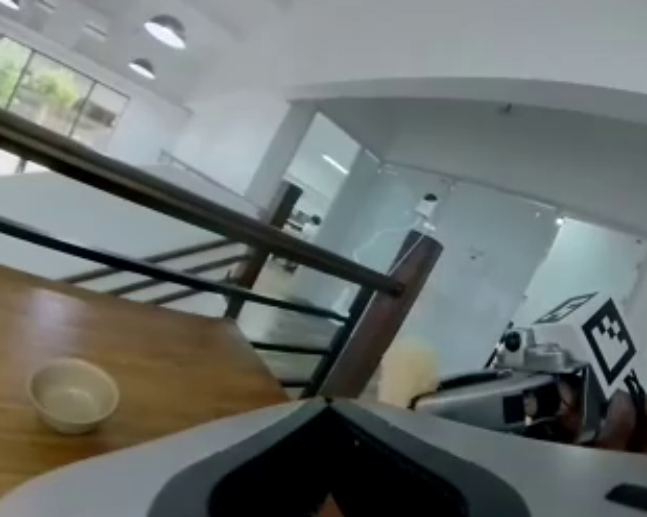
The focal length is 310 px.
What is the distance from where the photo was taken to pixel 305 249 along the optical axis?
1061 millimetres

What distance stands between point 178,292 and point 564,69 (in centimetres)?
279.0

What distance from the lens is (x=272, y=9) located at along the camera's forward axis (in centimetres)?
360.0

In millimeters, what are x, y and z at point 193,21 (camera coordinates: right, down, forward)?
(-2156, -3877, 4194)

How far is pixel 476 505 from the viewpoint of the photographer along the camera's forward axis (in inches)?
1.84

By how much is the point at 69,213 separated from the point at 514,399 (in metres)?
2.403

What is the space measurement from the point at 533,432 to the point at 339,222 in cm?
431.1

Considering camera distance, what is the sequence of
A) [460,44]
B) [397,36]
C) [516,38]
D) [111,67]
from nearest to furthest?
[516,38] → [460,44] → [397,36] → [111,67]

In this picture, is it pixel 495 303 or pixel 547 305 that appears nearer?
pixel 547 305

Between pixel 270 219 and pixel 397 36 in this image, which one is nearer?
pixel 397 36

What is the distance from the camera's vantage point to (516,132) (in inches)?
116.32

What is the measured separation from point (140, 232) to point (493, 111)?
3.705 m

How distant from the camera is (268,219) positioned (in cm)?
254.4

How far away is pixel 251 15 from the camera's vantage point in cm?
384.4

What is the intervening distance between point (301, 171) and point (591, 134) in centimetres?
336.4

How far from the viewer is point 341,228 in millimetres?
4501

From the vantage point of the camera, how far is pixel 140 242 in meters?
2.081

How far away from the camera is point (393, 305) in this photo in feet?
4.958

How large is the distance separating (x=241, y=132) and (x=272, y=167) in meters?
0.842

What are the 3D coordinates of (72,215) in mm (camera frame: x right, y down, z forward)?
(-1659, -265, 1753)

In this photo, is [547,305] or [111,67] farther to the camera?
[111,67]

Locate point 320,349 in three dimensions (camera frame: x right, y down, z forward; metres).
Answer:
(-0.014, 0.399, 1.363)

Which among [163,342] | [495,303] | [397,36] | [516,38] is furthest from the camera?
[495,303]
